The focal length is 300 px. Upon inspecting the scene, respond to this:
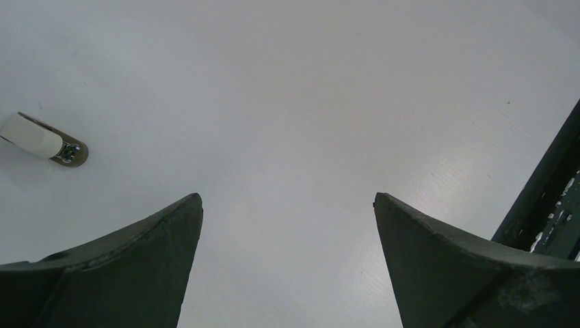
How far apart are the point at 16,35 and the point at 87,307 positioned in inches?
14.59

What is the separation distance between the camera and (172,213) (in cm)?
11.3

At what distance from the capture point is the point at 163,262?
10.3 centimetres

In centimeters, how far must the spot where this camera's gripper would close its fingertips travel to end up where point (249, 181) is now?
15.7

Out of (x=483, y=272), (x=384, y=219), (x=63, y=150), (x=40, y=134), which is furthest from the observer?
(x=63, y=150)

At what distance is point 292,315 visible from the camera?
0.933 feet

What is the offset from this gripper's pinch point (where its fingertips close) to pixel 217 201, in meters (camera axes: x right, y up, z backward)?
(-0.072, -0.018, -0.145)

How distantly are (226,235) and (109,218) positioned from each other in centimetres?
11.2

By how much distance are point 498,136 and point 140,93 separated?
0.401 metres

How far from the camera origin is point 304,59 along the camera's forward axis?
12.97 inches

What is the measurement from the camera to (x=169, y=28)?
319 millimetres

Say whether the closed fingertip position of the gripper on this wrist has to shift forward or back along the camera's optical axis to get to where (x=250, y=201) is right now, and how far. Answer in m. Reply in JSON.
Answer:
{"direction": "forward", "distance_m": 0.148}

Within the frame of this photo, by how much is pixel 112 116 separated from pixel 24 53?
0.363ft

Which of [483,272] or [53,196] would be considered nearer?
[483,272]

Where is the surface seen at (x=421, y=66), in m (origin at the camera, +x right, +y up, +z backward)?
(0.151, 0.117, -0.344)

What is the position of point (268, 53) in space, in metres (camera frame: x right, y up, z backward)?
(-0.027, 0.125, -0.326)

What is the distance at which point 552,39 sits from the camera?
37.0 cm

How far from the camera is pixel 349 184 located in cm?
31.2

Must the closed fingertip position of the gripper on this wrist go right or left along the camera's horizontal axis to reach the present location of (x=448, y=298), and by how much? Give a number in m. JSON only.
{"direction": "right", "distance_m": 0.045}

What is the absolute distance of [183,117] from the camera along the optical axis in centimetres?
30.4

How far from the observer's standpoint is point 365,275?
298mm

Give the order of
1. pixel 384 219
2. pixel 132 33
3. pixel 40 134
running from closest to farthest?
pixel 384 219 < pixel 40 134 < pixel 132 33

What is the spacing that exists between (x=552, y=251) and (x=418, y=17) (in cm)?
30.7

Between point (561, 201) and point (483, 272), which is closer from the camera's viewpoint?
point (483, 272)

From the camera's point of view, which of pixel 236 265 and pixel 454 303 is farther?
pixel 236 265

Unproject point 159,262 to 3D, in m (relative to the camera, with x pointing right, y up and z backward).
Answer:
(-0.046, -0.033, -0.100)

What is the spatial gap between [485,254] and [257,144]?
0.254 meters
